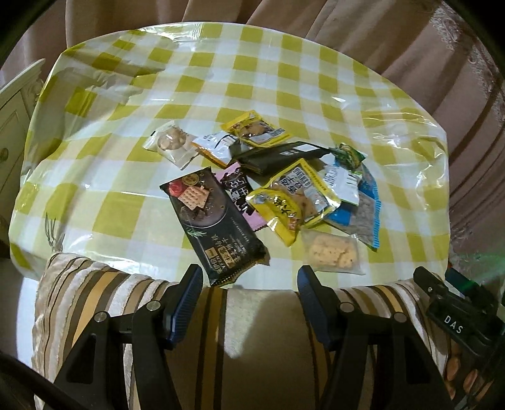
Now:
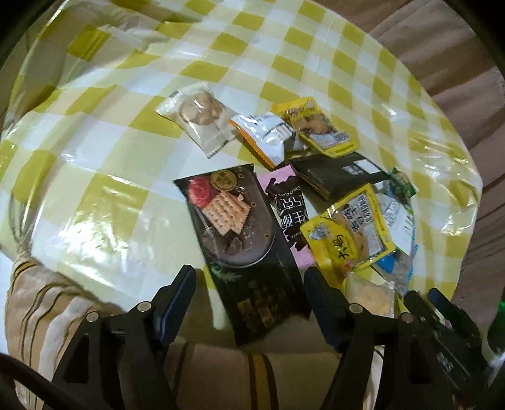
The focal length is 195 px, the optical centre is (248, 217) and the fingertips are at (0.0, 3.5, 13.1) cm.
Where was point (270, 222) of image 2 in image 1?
[223, 198]
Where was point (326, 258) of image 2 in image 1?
[273, 217]
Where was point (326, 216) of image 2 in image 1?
[267, 187]
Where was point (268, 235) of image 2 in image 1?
[223, 206]
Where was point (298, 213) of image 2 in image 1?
[242, 189]
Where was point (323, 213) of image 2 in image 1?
[264, 186]
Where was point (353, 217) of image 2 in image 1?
[290, 184]
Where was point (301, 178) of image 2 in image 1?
[243, 166]
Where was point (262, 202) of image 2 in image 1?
[217, 187]
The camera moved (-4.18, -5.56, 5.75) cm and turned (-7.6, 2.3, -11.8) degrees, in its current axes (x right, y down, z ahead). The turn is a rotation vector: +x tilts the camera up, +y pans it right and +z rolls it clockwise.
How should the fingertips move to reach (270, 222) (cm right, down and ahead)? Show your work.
In image 1: (223, 198)
Lens distortion: small
Corrected for the turn = (223, 198) rotated by (7.6, -2.3, 11.8) degrees = (222, 166)
Parallax in y = 166 - 222 = -56 px
Pixels from centre = 166 - 217 = -51 px
Depth = (focal length × move down - pixels from centre × move ahead) / parallax = (195 × (-5.56) - (-51) × 5.75) / (-56) = (-1084.2 - (-293.25)) / (-56) = -790.95 / (-56) = 14.1 cm
Right of the camera = (x - centre x) × depth / focal length = (270 - 248) × 14.1 / 195 = 1.6 cm
Down from the camera = (y - centre y) × depth / focal length = (222 - 217) × 14.1 / 195 = 0.4 cm
From the fingertips = (right, down, depth) - fingertips = (1.6, 0.4, 14.1) - (0.0, 3.5, 13.1) = (1.6, -3.1, 1.0) cm
Between the fingers? no
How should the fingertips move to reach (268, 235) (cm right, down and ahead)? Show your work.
In image 1: (223, 206)
Lens distortion: small
Corrected for the turn = (223, 206) rotated by (7.6, -2.3, 11.8) degrees = (220, 174)
Parallax in y = 174 - 235 = -61 px
Pixels from centre = 174 - 217 = -43 px
Depth = (focal length × move down - pixels from centre × move ahead) / parallax = (195 × (-5.56) - (-43) × 5.75) / (-61) = (-1084.2 - (-247.25)) / (-61) = -836.95 / (-61) = 13.7 cm
Right of the camera = (x - centre x) × depth / focal length = (268 - 248) × 13.7 / 195 = 1.4 cm
Down from the camera = (y - centre y) × depth / focal length = (235 - 217) × 13.7 / 195 = 1.3 cm
From the fingertips = (right, down, depth) - fingertips = (1.4, 1.3, 13.7) - (0.0, 3.5, 13.1) = (1.4, -2.2, 0.6) cm
Between the fingers? no
